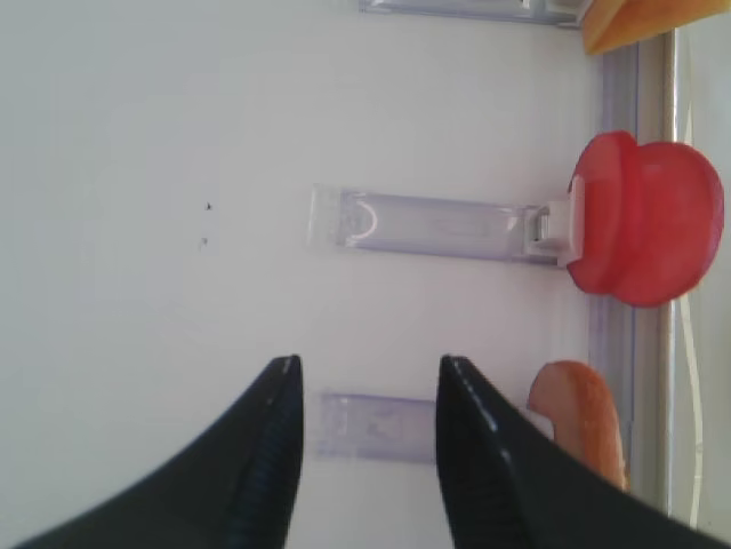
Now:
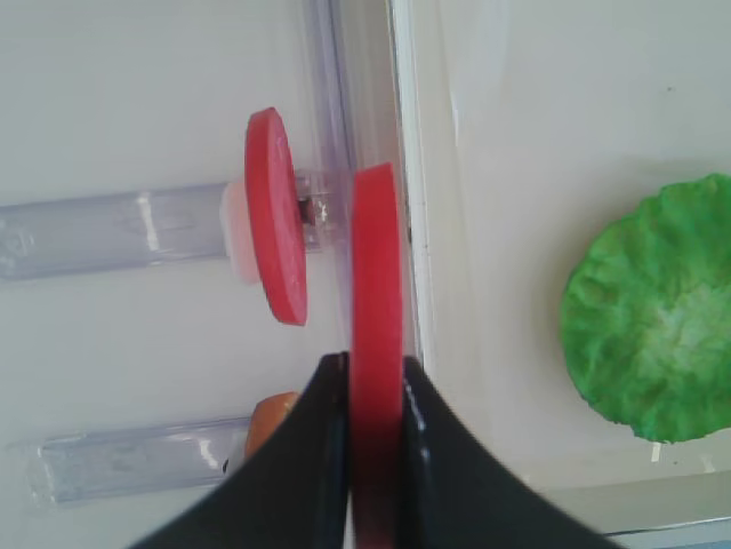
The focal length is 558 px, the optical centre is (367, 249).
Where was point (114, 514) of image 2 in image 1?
[357, 476]
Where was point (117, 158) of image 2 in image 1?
[443, 175]
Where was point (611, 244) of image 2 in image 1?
out of view
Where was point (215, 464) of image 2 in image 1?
hidden
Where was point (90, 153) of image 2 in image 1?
[426, 169]
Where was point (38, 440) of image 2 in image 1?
[314, 388]
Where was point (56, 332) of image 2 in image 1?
[359, 296]
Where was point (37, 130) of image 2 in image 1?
[393, 146]
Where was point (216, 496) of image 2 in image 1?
on the gripper
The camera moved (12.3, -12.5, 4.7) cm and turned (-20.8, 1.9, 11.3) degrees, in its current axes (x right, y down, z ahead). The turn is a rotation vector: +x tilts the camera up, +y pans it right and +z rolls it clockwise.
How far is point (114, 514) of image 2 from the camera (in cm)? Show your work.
In image 1: (357, 476)
Lens distortion: small
With the camera's turn undone = (357, 476) rotated by (20.8, -1.9, -11.3) degrees = (362, 263)
Parallax in y = 263 − 514 = -251 px
Pixels from centre = 263 − 249 = 14 px
Depth = (focal length × move down − pixels from centre × move ahead) / parallax = (558 × (-12.5) − 14 × 4.7) / (-251) = (-6975 − 65.8) / (-251) = -7040.8 / (-251) = 28.1 cm
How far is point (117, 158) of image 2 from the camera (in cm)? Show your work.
In image 1: (443, 175)
Lens distortion: small
With the camera's turn undone = (443, 175) rotated by (20.8, -1.9, -11.3) degrees = (393, -64)
Parallax in x = 393 − 117 = 276 px
Pixels from centre = 393 − 367 = 26 px
Depth = (focal length × move right − pixels from centre × move ahead) / parallax = (558 × 12.3 − 26 × 4.7) / 276 = (6863.4 − 122.2) / 276 = 6741.2 / 276 = 24.4 cm
